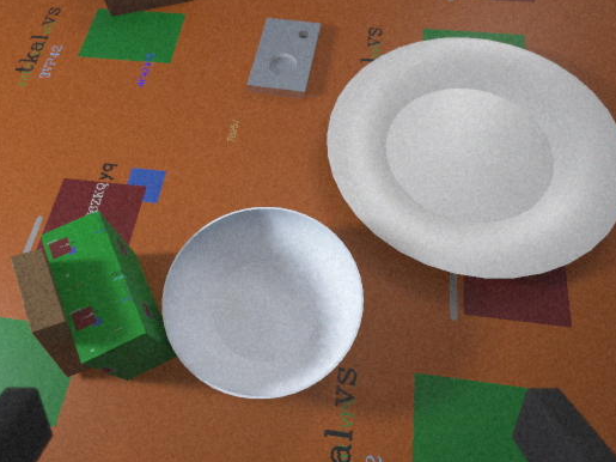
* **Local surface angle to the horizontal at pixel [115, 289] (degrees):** 0
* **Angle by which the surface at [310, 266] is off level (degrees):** 31
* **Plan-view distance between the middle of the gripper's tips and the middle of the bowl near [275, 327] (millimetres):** 88
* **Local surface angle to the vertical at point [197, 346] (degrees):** 49
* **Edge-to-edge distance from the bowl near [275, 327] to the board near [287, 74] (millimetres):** 143
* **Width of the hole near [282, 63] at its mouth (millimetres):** 27
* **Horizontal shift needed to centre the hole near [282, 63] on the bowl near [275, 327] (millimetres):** 240
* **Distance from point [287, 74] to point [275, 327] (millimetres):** 240
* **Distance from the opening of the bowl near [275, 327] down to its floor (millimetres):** 33
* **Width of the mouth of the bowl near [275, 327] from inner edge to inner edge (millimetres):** 131
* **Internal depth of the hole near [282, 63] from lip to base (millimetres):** 4
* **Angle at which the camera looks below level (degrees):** 62
